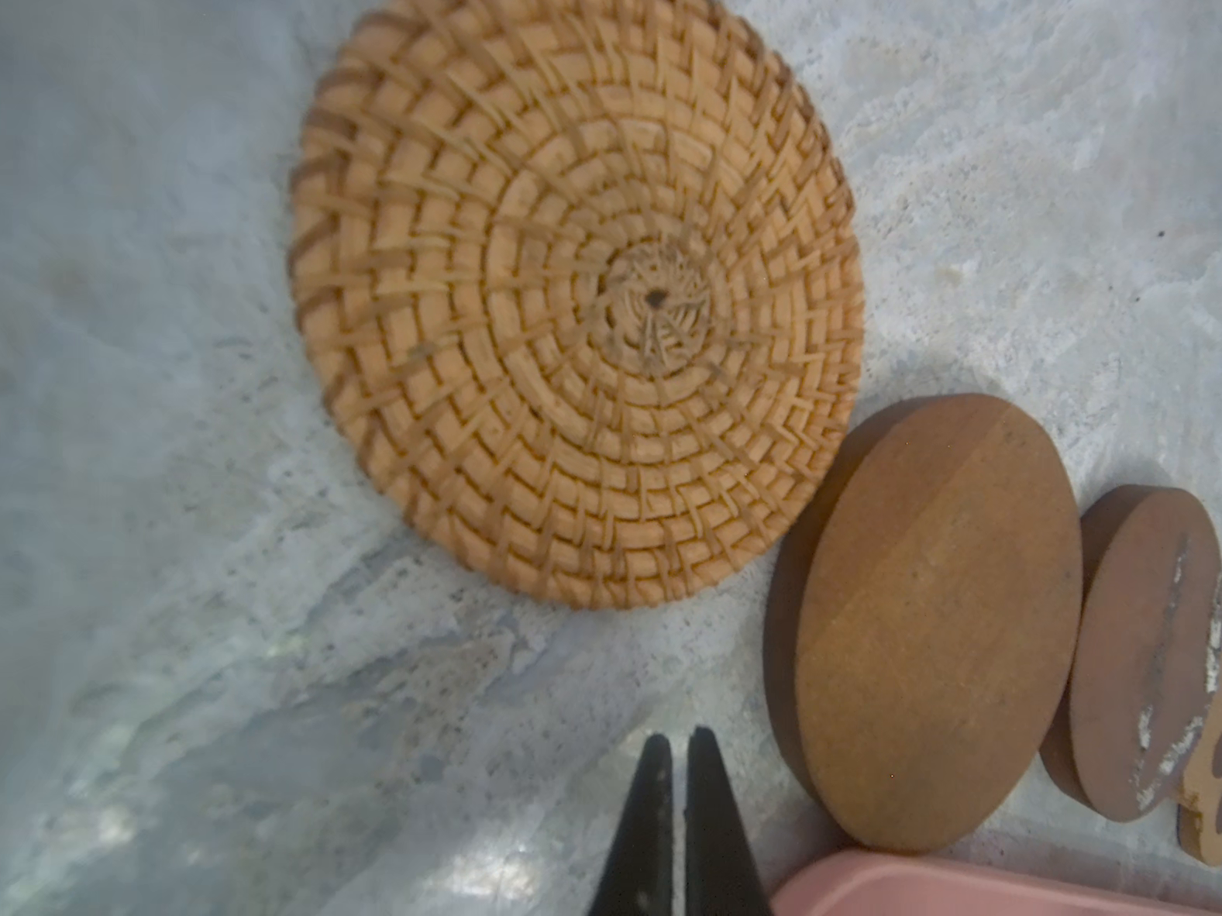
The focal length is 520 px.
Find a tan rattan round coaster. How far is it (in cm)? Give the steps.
Location: (576, 284)
Endpoints: (294, 296), (861, 296)
Size in pixels = 861 - 294 = 567 px
True size ~ 10.2 cm
Distance from the camera = focal length * true size / size in pixels = 520 * 10.2 / 567 = 9.4 cm
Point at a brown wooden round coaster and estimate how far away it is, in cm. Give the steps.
Location: (923, 611)
Endpoints: (879, 848), (963, 396)
Size in pixels = sqrt((963 - 879)**2 + (848 - 396)**2) = 460 px
True size ~ 10.1 cm
Distance from the camera = focal length * true size / size in pixels = 520 * 10.1 / 460 = 11.4 cm
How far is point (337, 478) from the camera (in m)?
0.077
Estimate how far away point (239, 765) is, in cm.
7.5
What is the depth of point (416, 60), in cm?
7.5
